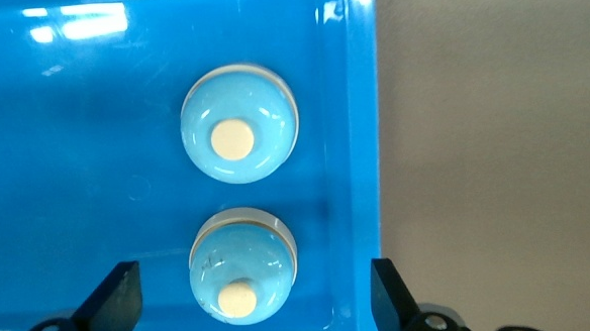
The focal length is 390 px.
Q: Give the vertical distance between the gripper's pointing direction and the blue tray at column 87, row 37 in the hand-mounted camera view.
A. 10.1cm down
B. 10.1cm up
A: B
Q: From the wrist camera view, is the blue tray on the gripper's left side?
A. Yes
B. No
A: A
Q: Compute the distance along the gripper's forward axis from the finger tips to the blue tray.
A. 26.6cm
B. 3.0cm
C. 12.9cm
D. 6.2cm
A: D
